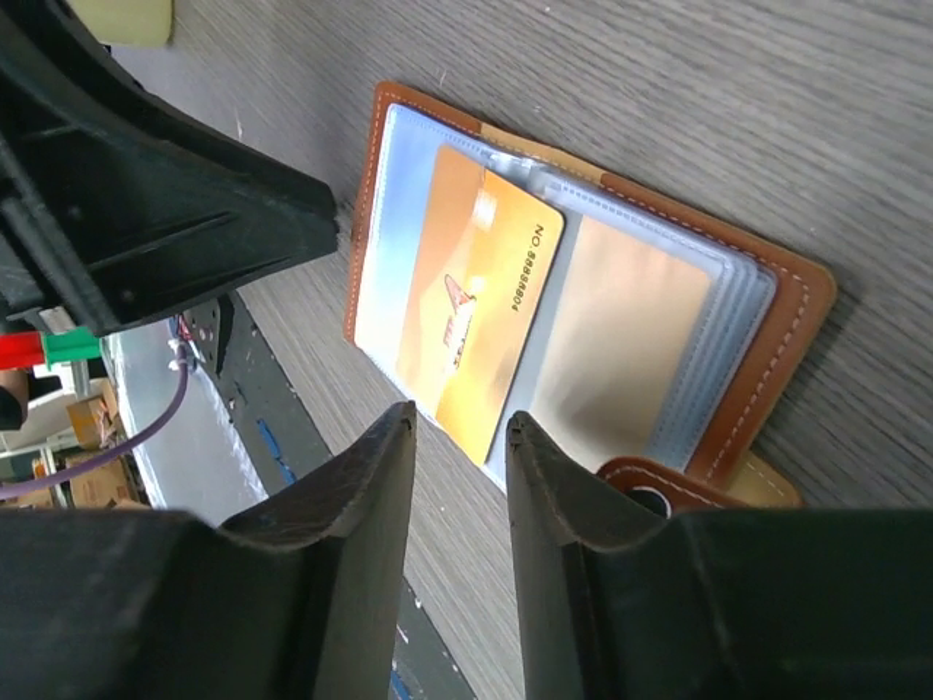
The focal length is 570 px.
fingertip plane to the tan credit card near [490, 236] (cm): 4.4
the card holder near [720, 463] distance from lens (cm): 12.1
the tan credit card near [490, 236] L-R distance from jaws (cm; use signs: + is right): +0.9
the card holder near [720, 463] left-right relation to gripper: right
